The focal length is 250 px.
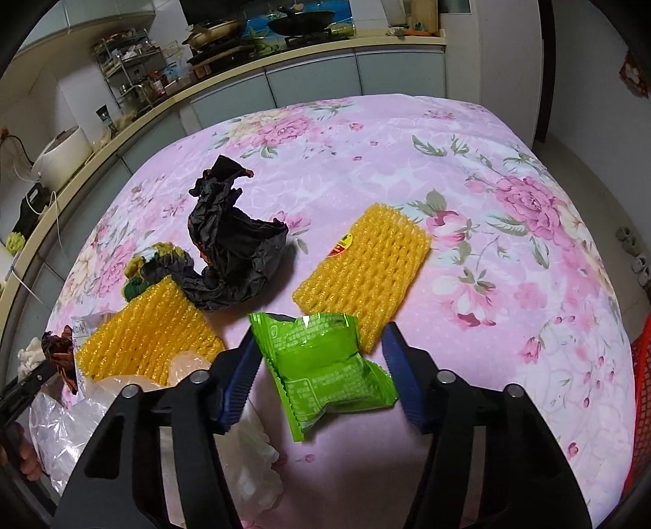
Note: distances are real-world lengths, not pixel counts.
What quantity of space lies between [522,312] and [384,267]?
8.4 cm

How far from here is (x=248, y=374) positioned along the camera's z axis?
8.8cm

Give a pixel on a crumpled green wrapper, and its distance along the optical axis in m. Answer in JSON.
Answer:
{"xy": [326, 362], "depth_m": 0.093}

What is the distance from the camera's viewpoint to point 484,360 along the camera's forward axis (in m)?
0.097

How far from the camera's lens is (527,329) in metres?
0.096

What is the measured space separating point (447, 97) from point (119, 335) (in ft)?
4.093

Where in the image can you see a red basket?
(643,407)

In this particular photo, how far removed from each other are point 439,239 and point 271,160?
0.636ft

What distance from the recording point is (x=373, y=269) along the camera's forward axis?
0.430ft

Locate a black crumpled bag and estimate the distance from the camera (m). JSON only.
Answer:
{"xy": [232, 261], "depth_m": 0.126}

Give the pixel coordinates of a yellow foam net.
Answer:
[366,269]

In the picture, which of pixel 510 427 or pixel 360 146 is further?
pixel 360 146

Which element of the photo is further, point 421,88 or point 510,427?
point 421,88

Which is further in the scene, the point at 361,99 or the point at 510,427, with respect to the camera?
the point at 361,99

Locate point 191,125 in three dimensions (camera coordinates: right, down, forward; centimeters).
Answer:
(-61.2, -65.8, 90.5)

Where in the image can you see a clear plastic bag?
(61,419)

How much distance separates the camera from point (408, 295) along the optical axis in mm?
130

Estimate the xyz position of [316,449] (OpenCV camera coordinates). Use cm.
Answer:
(-0.3, 8.4, 9.3)

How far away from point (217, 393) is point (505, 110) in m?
1.084

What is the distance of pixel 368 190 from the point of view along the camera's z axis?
7.36 inches

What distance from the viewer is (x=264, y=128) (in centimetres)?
30.6

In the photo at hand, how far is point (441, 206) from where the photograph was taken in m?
0.160
